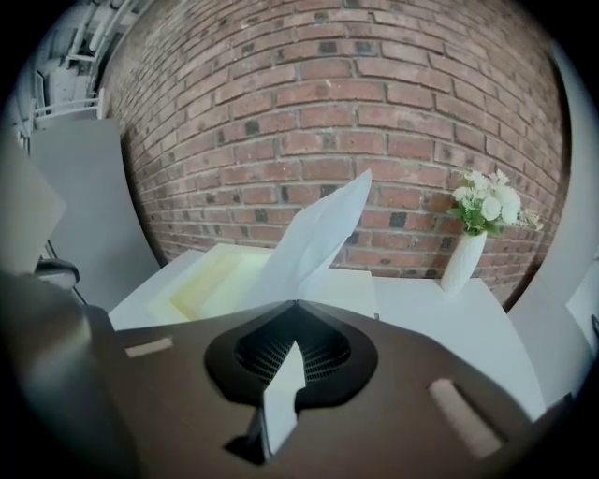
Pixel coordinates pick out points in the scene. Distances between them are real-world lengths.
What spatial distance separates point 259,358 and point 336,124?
1.247ft

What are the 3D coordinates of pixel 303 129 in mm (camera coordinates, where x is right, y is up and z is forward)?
(11, 239, 277)

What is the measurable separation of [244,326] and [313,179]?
326mm

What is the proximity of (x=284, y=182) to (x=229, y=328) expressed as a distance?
33.8 centimetres

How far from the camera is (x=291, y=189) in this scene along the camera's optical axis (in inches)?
13.81

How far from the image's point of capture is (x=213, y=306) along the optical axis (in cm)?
31.9

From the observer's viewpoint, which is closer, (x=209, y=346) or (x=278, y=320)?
(x=209, y=346)

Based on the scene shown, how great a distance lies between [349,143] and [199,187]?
47.5cm

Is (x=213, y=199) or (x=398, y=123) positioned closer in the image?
(x=398, y=123)

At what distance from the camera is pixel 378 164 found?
10.79 inches

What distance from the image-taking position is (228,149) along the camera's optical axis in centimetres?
33.3

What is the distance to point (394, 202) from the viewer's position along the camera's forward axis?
0.302 metres

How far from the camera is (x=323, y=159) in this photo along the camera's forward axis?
0.300 m

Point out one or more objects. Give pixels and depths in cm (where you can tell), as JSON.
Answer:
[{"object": "sheet", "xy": [323, 235]}, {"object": "folder", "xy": [221, 275], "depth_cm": 42.2}]

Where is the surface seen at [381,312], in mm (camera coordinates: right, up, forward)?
(200, -188, 289)

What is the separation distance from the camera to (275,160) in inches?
12.78

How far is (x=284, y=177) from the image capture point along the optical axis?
0.340 meters

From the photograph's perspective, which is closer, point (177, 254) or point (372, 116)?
point (372, 116)
